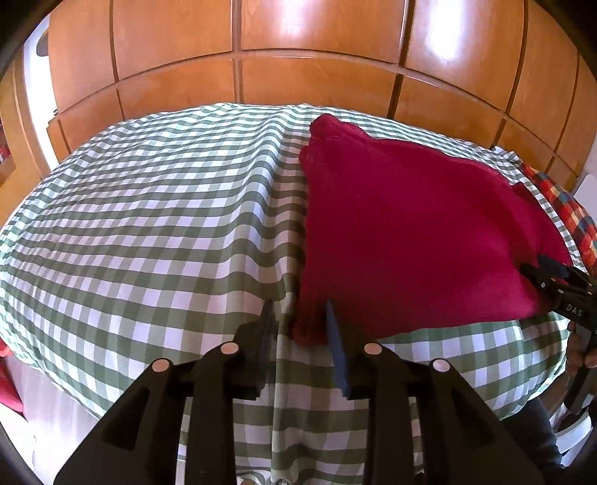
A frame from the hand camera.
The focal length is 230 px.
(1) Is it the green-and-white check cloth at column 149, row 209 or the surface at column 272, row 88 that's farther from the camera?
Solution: the surface at column 272, row 88
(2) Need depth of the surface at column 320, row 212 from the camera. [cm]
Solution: about 17.4 cm
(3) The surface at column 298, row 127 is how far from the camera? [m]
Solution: about 0.359 m
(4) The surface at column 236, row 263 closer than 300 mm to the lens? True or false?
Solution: true
